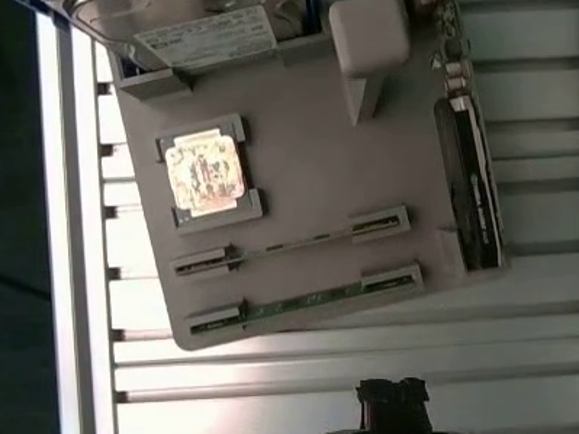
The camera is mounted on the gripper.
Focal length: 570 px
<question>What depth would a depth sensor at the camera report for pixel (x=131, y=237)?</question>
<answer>380 mm</answer>
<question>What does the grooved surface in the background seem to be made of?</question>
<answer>It appears to be made of metal, possibly aluminium.</answer>
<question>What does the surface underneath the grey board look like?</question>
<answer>It is marked by long parallel grooves running across it.</answer>
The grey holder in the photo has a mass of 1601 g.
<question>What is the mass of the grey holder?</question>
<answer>The grey holder has a mass of 1601 g.</answer>
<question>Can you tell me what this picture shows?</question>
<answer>It shows a grey holder fitted with computer parts, including a square chip and narrow green sticks in slots, resting on a ridged metallic surface.</answer>
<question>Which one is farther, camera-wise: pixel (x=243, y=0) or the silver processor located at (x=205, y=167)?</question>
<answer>the silver processor located at (x=205, y=167)</answer>
